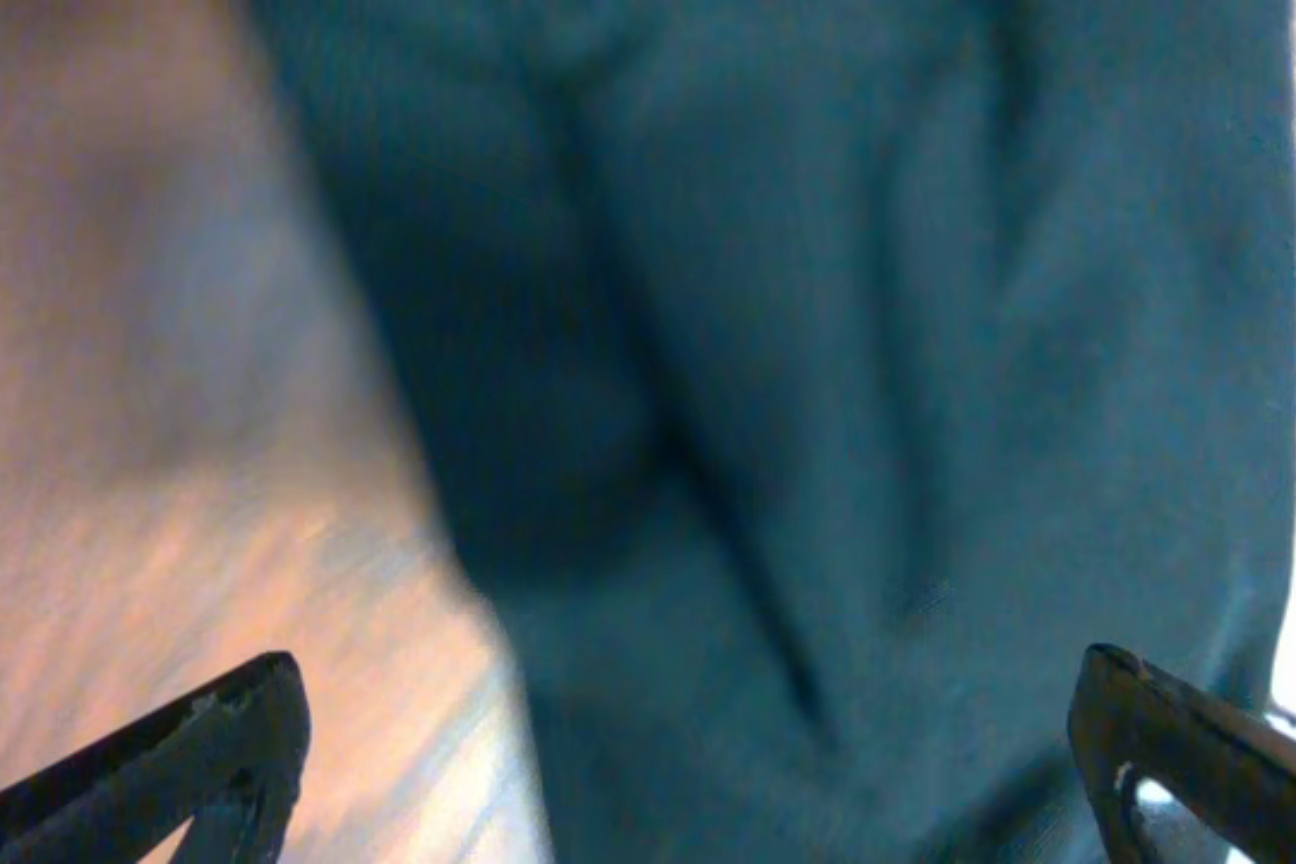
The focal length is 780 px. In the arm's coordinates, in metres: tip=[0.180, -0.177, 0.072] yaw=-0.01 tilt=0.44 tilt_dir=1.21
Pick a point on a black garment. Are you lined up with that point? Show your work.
Black garment: pixel (824, 265)
Spot straight below the gripper: (624, 574)
Error right in the picture ≈ 0.045 m
Error up in the picture ≈ 0.071 m
Picture right, in the arm's axes = (cos(yaw), sin(yaw)) = (cos(-0.01), sin(-0.01)) = (1.000, -0.010)
Picture up, in the arm's axes = (-sin(yaw), cos(yaw)) = (0.010, 1.000)
Move = error right × picture right + error up × picture up = 0.045 × (1.000, -0.010) + 0.071 × (0.010, 1.000) = (0.046, 0.071) m
New position = tip + move = (0.180, -0.177) + (0.046, 0.071) = (0.226, -0.106) m
Length of the move = √(0.046² + 0.071²) = 0.085 m
Lined up (within 0.02 m)? 0.085 ≥ 0.02, so no
